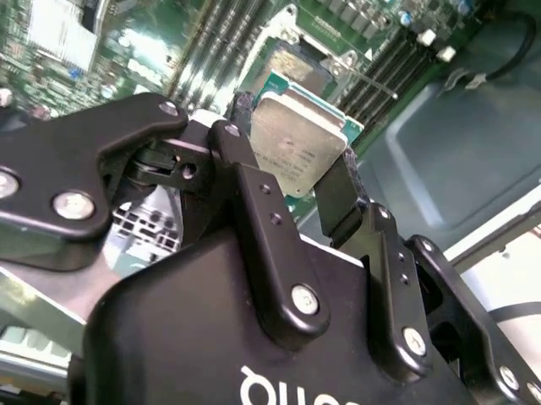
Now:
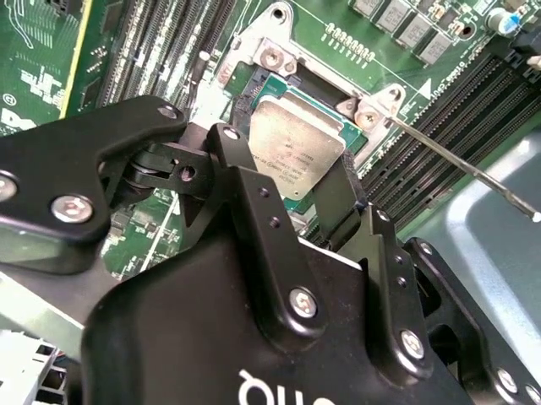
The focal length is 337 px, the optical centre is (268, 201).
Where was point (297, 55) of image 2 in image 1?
[299, 32]
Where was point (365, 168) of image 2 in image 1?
[336, 102]
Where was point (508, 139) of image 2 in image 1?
[416, 84]
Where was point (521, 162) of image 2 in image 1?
[425, 99]
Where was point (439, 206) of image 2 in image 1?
[382, 129]
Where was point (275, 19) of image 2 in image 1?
[288, 13]
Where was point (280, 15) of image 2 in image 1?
[290, 11]
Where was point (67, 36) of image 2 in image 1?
[176, 19]
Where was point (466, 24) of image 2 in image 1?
[386, 19]
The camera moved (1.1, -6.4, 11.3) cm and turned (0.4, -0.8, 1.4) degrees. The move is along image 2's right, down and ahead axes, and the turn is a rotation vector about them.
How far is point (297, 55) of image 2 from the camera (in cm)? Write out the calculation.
In image 1: (299, 32)
Lens distortion: small
With the camera's turn undone = (299, 32) rotated by (-0.4, 0.8, -1.4) degrees = (300, 34)
Disparity in y = 34 − 55 = -21 px
Pixels from centre = 34 − 201 = -167 px
Depth = (focal length × move down − pixels from centre × move ahead) ÷ disparity = (337 × (-6.4) − (-167) × 11.3) ÷ (-21) = (-2156.8 − (-1887.1)) ÷ (-21) = -269.7 ÷ (-21) = 12.8 cm
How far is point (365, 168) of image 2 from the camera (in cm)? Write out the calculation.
In image 1: (336, 102)
Lens distortion: small
With the camera's turn undone = (336, 102) rotated by (-0.4, 0.8, -1.4) degrees = (338, 103)
Disparity in y = 103 − 168 = -65 px
Pixels from centre = 103 − 201 = -98 px
Depth = (focal length × move down − pixels from centre × move ahead) ÷ disparity = (337 × (-6.4) − (-98) × 11.3) ÷ (-65) = (-2156.8 − (-1107.4)) ÷ (-65) = -1049.4 ÷ (-65) = 16.1 cm
